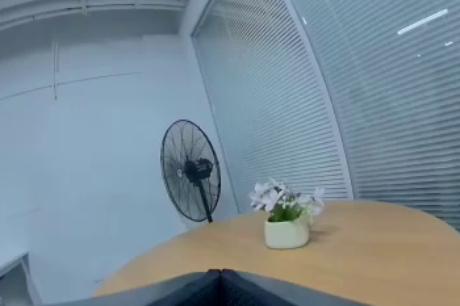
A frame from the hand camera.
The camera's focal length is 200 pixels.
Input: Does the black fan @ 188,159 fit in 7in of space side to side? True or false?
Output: false
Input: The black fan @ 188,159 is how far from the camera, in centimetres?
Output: The camera is 150.1cm from the black fan @ 188,159.
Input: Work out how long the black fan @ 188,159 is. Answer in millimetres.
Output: My estimate is 755mm.
